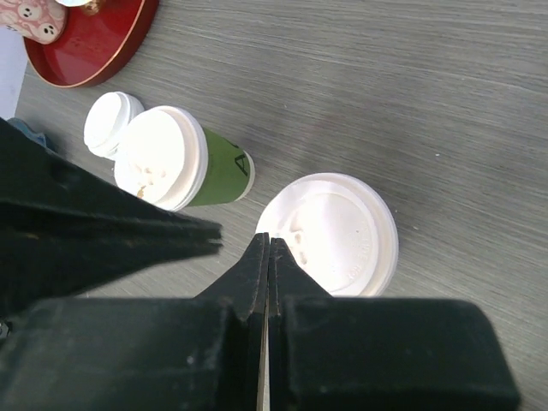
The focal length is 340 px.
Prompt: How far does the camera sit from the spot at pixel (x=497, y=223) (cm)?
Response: 25.9 centimeters

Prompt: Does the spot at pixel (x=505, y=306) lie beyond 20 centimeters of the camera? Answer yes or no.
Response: yes

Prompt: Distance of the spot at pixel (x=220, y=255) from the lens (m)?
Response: 0.378 meters

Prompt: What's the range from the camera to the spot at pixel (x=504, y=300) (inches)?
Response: 10.1 inches

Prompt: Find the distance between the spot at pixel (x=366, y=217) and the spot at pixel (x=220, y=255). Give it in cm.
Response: 22.5 centimeters

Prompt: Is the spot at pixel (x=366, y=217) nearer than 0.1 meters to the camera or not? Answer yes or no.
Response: no

